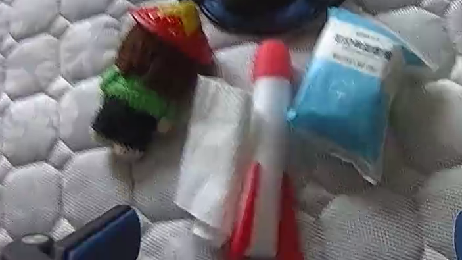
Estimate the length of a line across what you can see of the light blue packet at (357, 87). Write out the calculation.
Actual span ≈ 10.4 cm
Edges: (331, 153), (382, 24)
Span in pixels = sqrt((382 - 331)^2 + (153 - 24)^2) = 139 px
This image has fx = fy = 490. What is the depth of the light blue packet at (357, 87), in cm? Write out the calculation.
Distance from the camera = focal length * actual span / span in pixels = 490 * 10.4 / 139 = 36.7 cm
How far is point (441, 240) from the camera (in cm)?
33.1
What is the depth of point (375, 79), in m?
0.336
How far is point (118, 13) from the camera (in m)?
0.450
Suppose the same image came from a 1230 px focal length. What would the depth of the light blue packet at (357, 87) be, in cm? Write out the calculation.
Distance from the camera = focal length * actual span / span in pixels = 1230 * 10.4 / 139 = 92.0 cm
